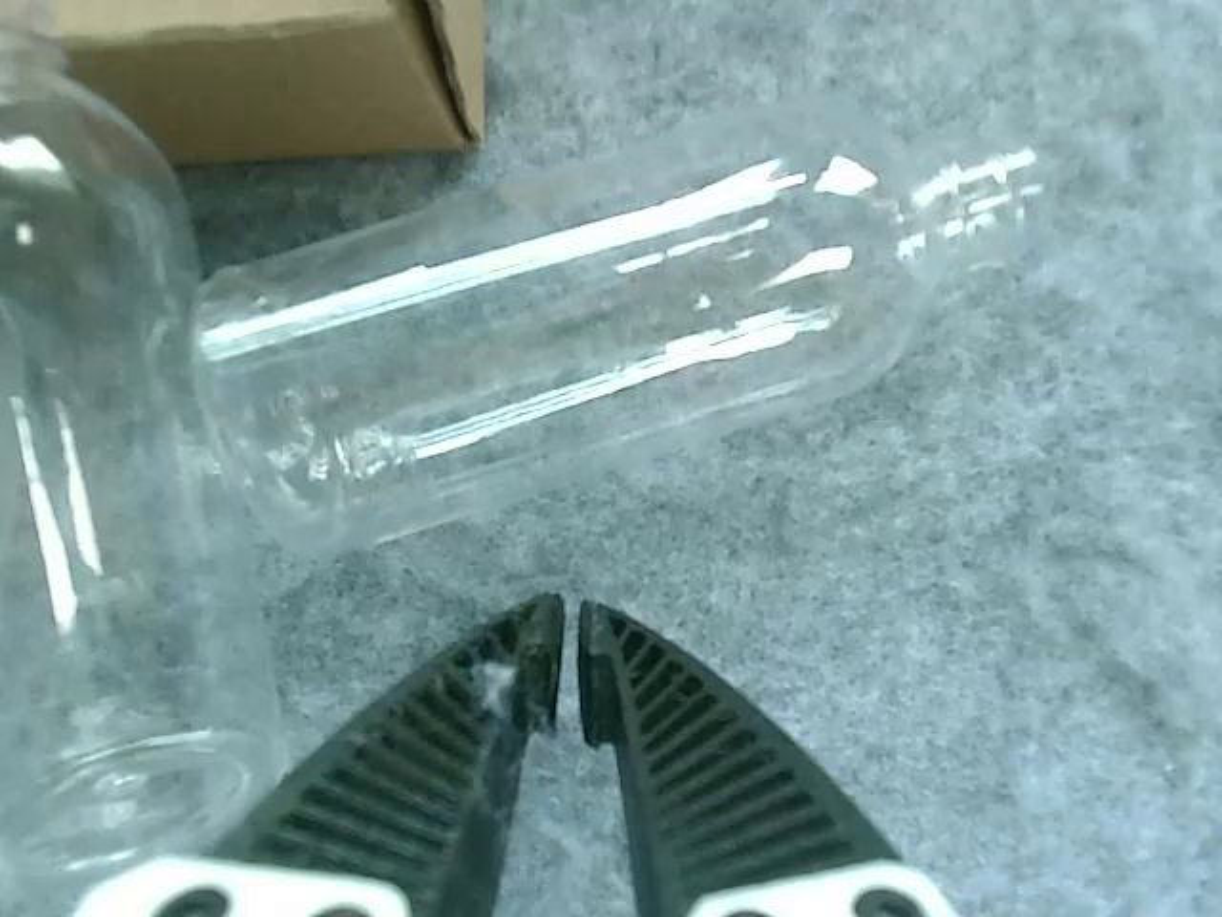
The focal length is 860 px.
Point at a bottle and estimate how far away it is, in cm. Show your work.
Location: (464, 352)
Opposite edges: (218, 433), (1031, 174)
Apparent span = √((1031 − 218)² + (433 − 174)²) = 853 px
Real span ≈ 14.0 cm
Depth = focal length × real span / apparent span = 860 × 14.0 / 853 = 14.1 cm
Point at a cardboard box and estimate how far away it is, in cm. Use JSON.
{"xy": [226, 81], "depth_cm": 11.9}
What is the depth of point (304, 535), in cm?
14.0
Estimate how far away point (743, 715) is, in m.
0.099
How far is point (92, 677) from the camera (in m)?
0.138
